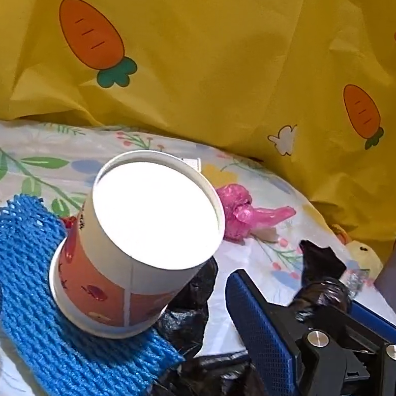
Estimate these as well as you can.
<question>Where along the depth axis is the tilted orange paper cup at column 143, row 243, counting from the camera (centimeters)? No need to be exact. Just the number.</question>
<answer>10</answer>
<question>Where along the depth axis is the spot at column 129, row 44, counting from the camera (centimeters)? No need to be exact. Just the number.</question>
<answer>44</answer>
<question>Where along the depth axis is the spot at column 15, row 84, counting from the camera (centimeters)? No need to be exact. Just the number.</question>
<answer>33</answer>
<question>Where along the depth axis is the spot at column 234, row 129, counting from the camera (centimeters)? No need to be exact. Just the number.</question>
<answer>50</answer>
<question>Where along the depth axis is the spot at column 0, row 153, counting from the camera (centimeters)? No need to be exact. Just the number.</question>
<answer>30</answer>
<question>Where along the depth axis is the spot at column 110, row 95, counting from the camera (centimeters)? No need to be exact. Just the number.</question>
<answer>47</answer>
